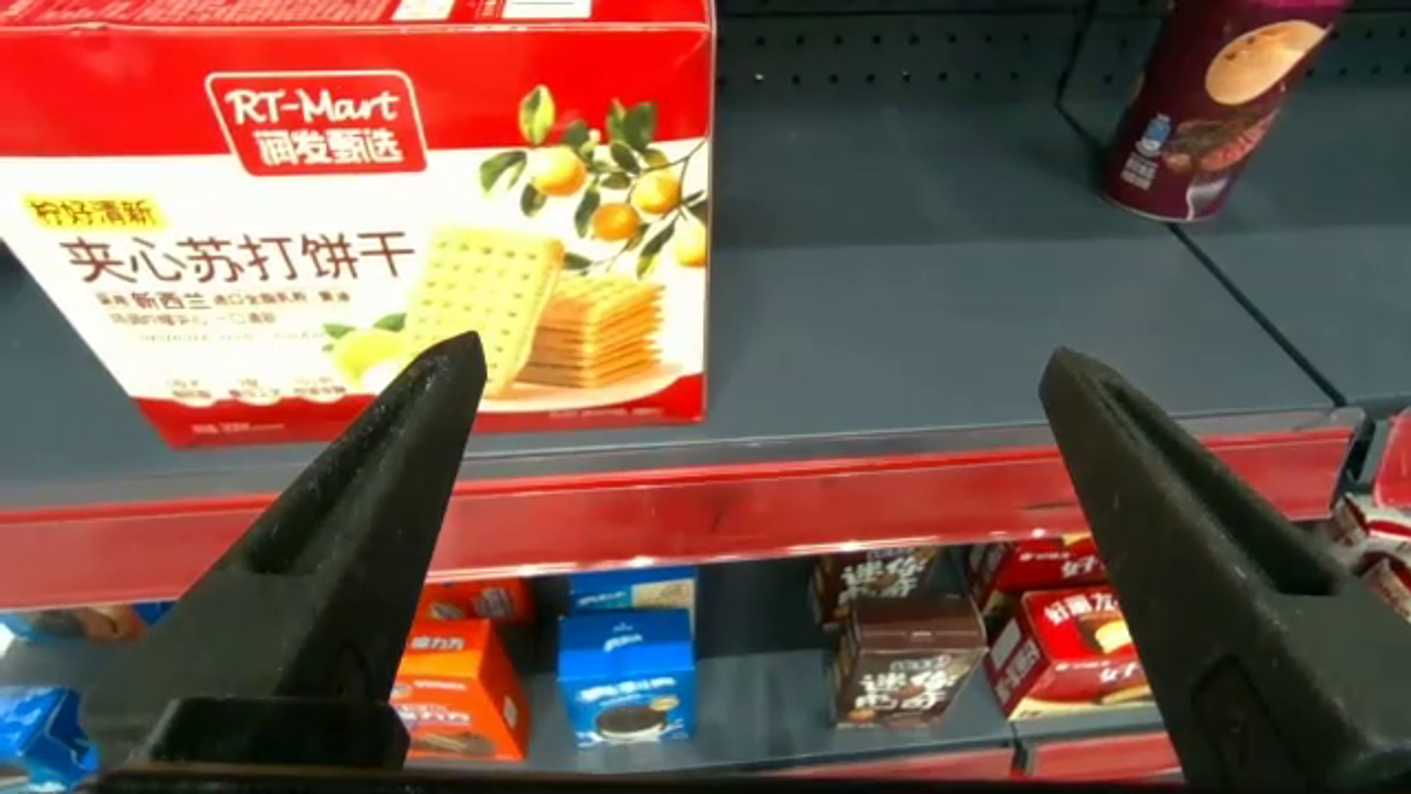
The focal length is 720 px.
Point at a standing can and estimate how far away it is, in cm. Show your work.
Location: (1202, 100)
Edges: (1150, 60), (1272, 122)
Span in pixels = sqrt((1272 - 1150)^2 + (122 - 60)^2) = 137 px
True span ≈ 6.4 cm
Distance from the camera = focal length * true span / span in pixels = 720 * 6.4 / 137 = 33.6 cm
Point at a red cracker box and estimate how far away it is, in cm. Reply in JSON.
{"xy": [362, 210], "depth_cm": 19.6}
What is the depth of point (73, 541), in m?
0.247
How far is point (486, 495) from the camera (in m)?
0.250
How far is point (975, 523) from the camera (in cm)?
27.6
